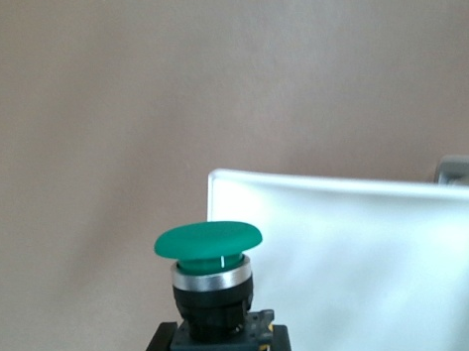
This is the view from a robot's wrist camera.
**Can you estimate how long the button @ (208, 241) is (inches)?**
about 1.4 inches

